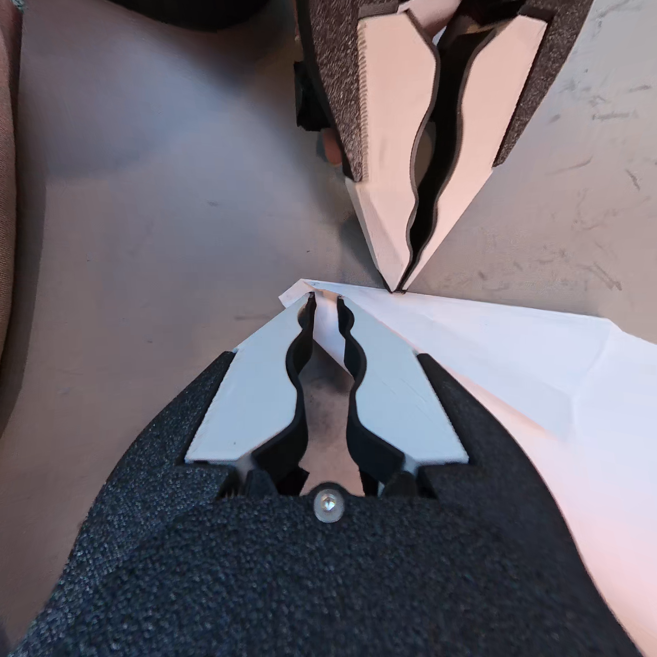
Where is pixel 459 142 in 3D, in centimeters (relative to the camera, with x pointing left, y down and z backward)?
(-4.8, -6.9, -10.2)

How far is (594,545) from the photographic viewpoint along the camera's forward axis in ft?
0.430

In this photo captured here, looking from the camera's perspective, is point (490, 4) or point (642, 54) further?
point (642, 54)

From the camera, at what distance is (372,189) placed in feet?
0.345

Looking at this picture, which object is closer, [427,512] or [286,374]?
[427,512]

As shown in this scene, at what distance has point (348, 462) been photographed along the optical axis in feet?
0.510

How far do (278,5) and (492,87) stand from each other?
14.4 cm

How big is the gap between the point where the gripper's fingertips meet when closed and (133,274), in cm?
10.9

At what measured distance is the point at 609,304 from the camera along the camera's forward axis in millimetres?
159

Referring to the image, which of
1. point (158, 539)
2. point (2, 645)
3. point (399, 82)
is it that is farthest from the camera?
point (2, 645)

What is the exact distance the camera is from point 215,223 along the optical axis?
15.4cm

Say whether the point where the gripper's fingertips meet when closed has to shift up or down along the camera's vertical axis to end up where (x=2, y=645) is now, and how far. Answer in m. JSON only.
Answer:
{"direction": "down", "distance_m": 0.185}

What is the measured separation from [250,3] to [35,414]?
0.252 metres

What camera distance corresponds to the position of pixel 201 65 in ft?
0.506

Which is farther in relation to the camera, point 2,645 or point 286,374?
point 2,645

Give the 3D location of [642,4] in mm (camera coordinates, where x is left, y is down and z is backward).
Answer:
(-181, -187, -159)

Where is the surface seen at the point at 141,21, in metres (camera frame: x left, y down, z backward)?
(0.104, -0.171, -0.153)

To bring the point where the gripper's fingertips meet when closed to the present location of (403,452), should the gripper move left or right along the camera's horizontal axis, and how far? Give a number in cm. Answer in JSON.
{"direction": "right", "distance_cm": 1.8}

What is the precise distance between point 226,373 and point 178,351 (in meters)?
0.084

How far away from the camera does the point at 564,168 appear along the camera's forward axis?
159 mm

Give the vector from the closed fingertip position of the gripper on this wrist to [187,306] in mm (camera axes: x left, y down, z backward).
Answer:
(79, 2, -1)

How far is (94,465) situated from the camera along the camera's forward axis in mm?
151

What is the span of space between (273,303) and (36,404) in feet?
0.461

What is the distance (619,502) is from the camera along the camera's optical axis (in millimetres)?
134

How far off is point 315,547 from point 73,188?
8.20 inches

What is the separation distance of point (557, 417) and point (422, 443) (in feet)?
0.424

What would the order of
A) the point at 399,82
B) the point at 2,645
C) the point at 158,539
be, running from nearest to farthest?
the point at 158,539 < the point at 399,82 < the point at 2,645
